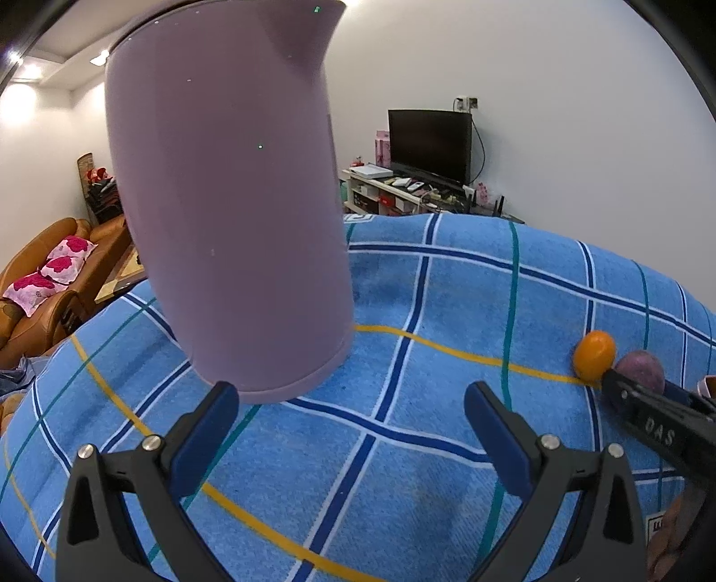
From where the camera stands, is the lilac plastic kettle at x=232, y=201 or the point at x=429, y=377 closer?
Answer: lilac plastic kettle at x=232, y=201
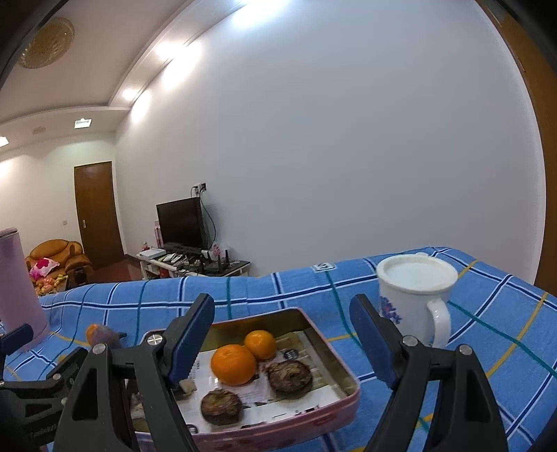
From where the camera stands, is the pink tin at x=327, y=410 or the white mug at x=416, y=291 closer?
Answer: pink tin
